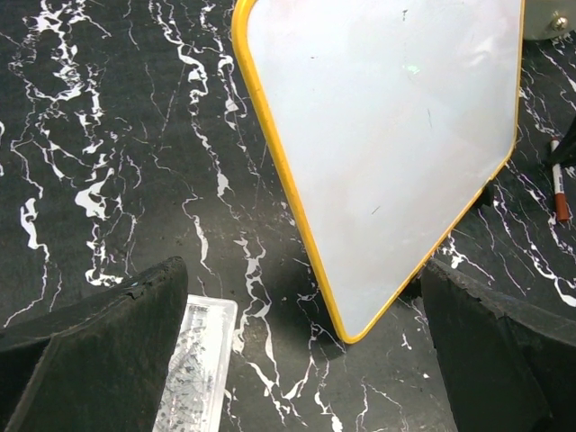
For point (x=558, y=196) versus point (x=22, y=231), the deeper object is point (x=558, y=196).
The distance between the lens and point (x=150, y=387) is 0.115 m.
The distance of point (x=108, y=253) from point (x=558, y=196) is about 0.530 m.
